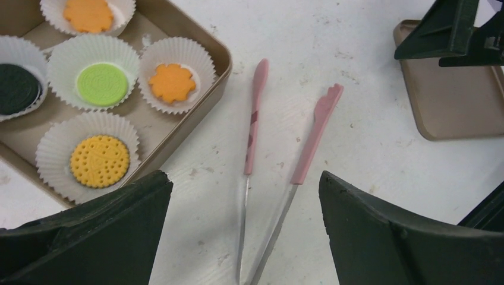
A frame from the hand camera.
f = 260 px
I'm wondering how far the dark cookie @ (19, 83) is from the orange cookie @ (172, 83). (Unit: inches)

Roughly 5.1 inches.

Teleop here, how wide is the orange cookie @ (172, 83) so I can set the jaws in inches?

1.5 inches wide.

Tell me the distance from the viewpoint to the dark cookie @ (19, 83). (Unit: inches)

It's 8.9 inches away.

Can you tell how far the orange cookie @ (172, 83) is from the camera in inches?

I'd say 10.2 inches.

